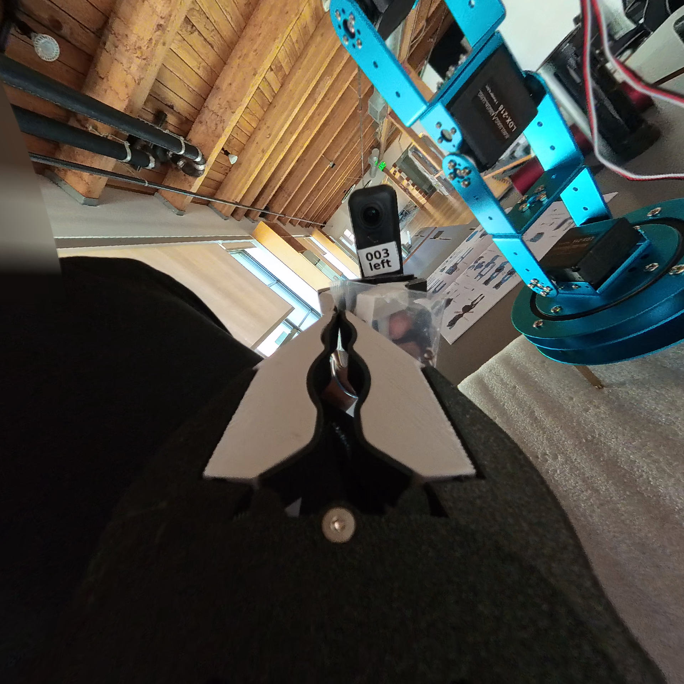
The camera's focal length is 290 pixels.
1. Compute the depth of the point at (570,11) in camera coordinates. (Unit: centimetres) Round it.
407
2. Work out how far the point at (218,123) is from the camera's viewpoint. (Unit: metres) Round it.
3.05
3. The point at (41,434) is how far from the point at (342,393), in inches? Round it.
9
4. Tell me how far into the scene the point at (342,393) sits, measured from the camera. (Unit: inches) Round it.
12
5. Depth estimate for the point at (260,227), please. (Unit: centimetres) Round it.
489
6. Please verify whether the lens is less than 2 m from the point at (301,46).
No
